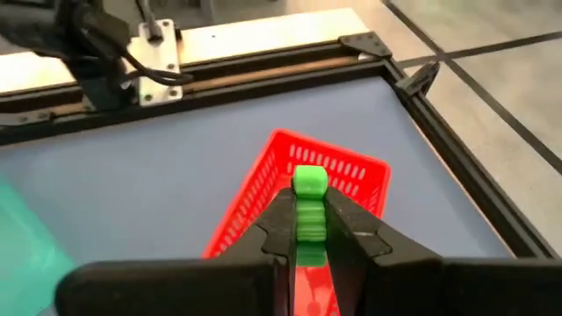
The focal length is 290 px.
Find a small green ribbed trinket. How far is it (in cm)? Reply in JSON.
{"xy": [308, 204], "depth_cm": 9.7}
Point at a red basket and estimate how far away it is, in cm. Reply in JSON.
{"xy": [338, 175], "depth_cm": 27.9}
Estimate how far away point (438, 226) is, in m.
0.281
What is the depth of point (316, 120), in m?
0.360
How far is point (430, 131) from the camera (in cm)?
34.1
